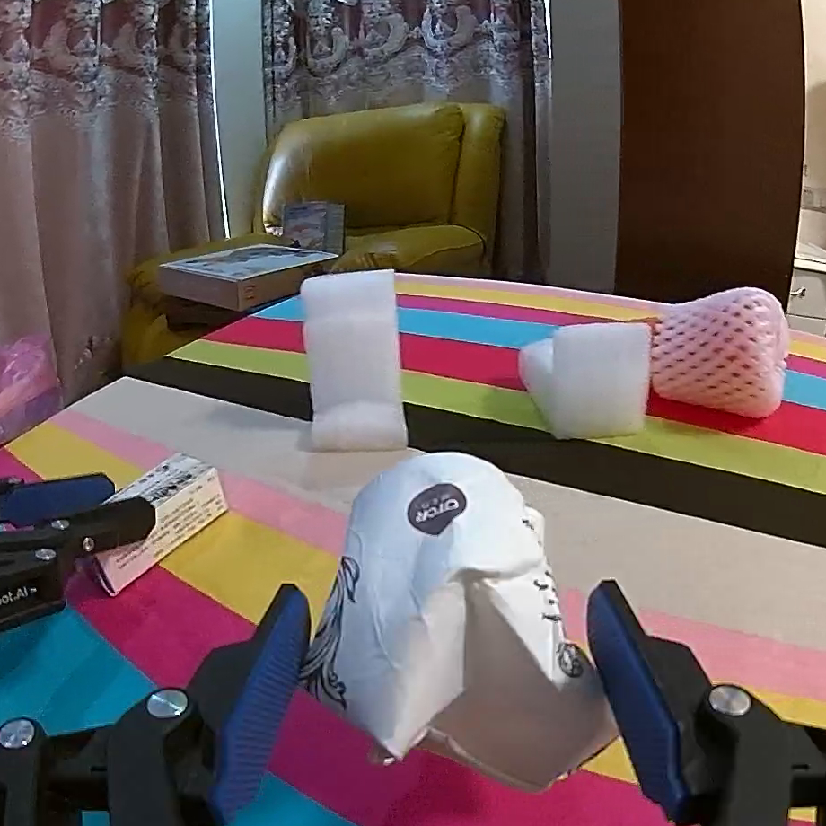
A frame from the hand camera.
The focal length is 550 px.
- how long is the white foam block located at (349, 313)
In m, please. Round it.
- Approx. 0.09m
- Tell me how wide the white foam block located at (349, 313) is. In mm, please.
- Approx. 49mm
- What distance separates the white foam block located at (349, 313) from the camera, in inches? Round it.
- Approx. 11in
